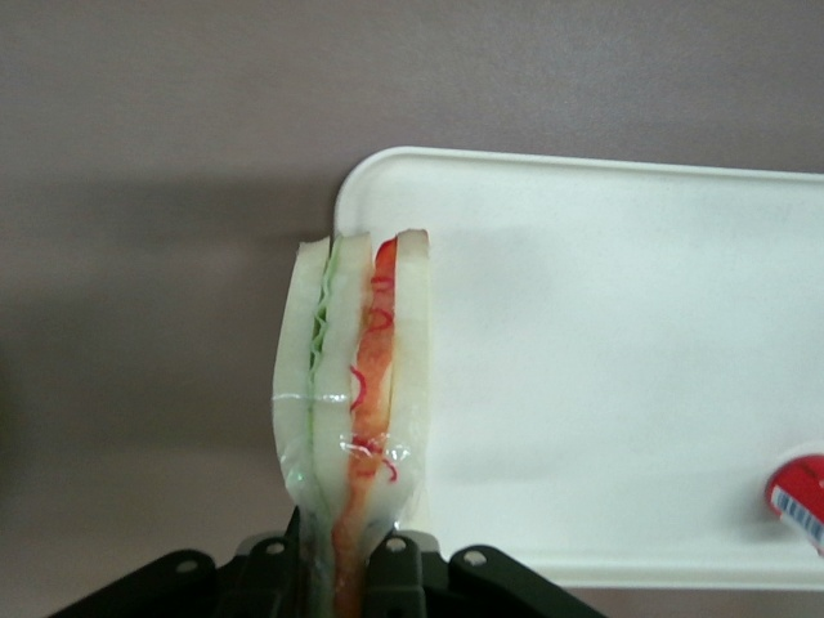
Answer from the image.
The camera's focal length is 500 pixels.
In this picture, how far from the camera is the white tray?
Maybe 290 millimeters.
